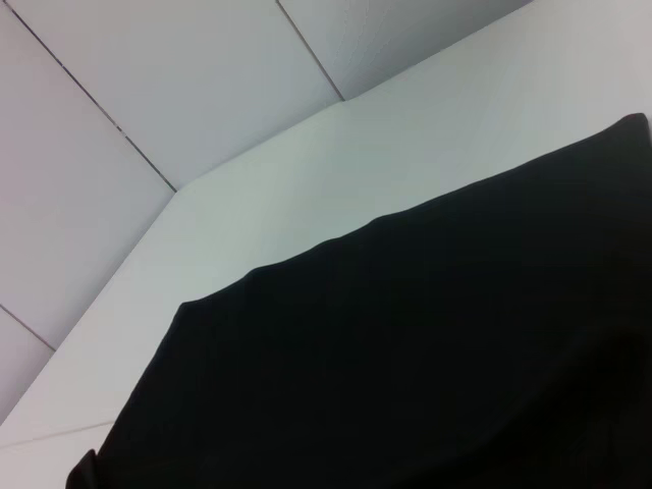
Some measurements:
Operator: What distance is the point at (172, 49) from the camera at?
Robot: Looks like 1.000m.
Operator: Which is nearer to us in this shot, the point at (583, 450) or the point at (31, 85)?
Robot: Looks like the point at (583, 450).
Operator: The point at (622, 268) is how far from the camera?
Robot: Approximately 0.374m.
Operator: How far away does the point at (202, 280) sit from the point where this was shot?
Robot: 0.789m, roughly.
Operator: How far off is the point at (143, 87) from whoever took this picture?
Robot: It's 1.063m away.
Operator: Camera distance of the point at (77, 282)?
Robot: Depth: 1.019m.
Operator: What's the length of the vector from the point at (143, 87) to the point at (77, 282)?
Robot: The distance is about 0.348m.
